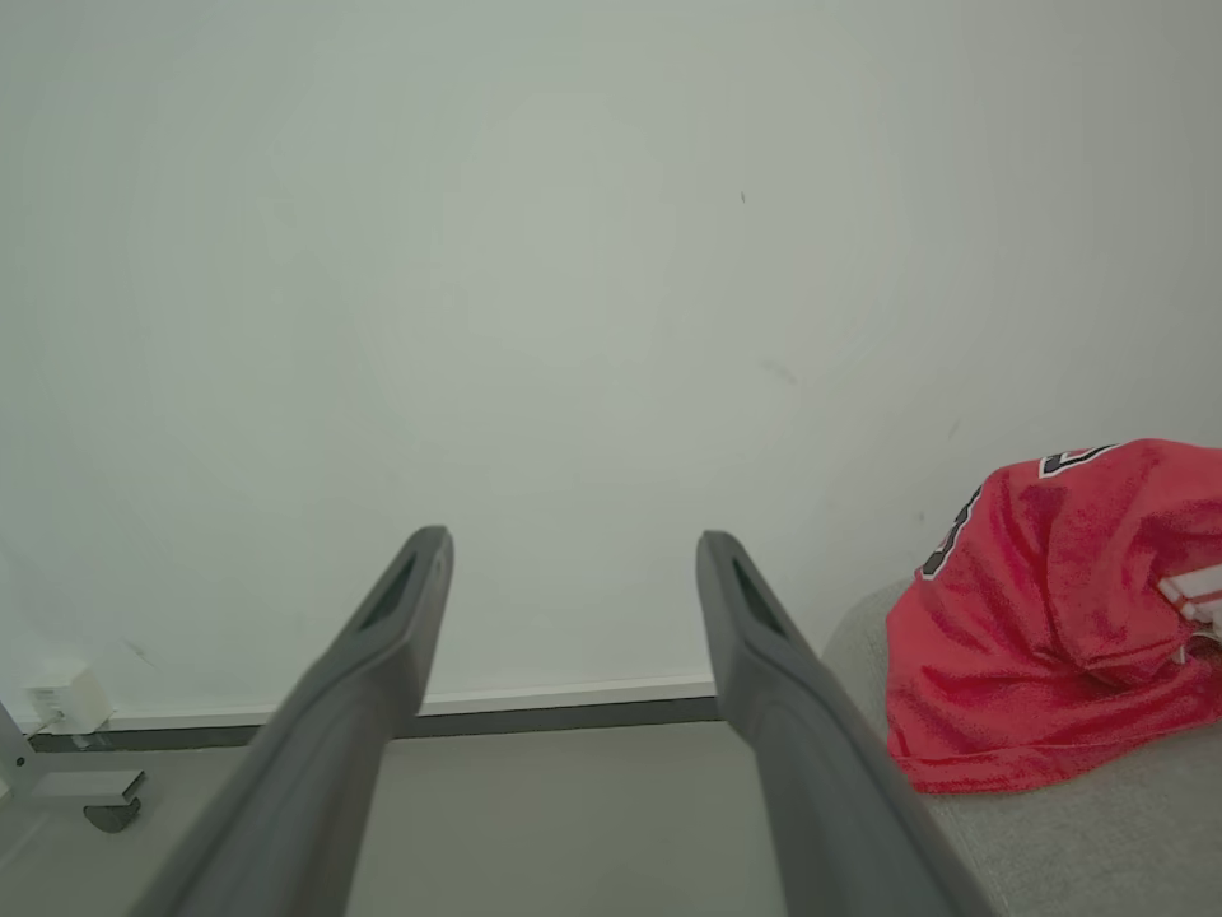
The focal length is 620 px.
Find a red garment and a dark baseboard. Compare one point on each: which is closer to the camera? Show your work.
Red garment: at (1054, 666), depth ~ 27.0 cm
Dark baseboard: at (691, 708), depth ~ 77.3 cm
Comparison: 27.0 < 77.3
Answer: red garment
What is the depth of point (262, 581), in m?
0.784
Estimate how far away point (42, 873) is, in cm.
76.2
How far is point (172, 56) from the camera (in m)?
0.544
